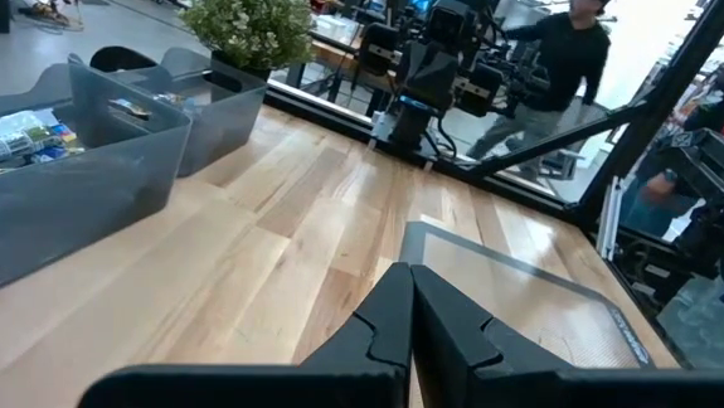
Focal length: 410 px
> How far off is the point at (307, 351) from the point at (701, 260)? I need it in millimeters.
My estimate is 853mm.
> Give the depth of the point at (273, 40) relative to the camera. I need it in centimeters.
The point at (273, 40) sits about 56.0cm away.
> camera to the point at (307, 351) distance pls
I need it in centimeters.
29.1cm from the camera.
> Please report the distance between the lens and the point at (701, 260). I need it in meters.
Around 0.765m.
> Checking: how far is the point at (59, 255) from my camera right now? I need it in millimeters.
Close to 291mm.
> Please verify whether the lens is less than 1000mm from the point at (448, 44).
Yes
